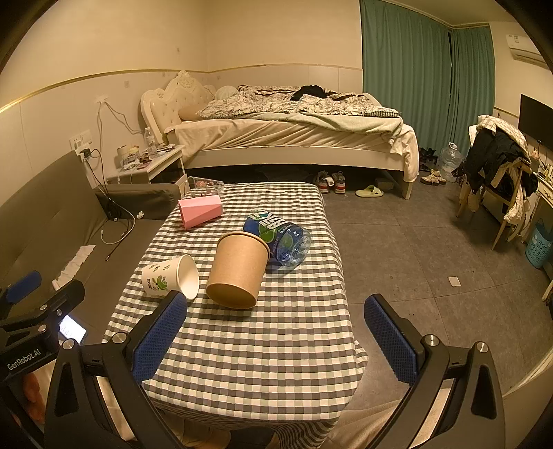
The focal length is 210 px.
For a two-finger grasp, how wide is the brown paper cup seen at [235, 279]? Answer in cm. Number only.
Answer: 7.1
Tell me which of the brown paper cup seen at [235, 279] and the blue plastic bottle is more distant from the lens.
Answer: blue plastic bottle
Check the length of the brown paper cup seen at [235, 279]. Answer in cm. Number only.
Answer: 11.4
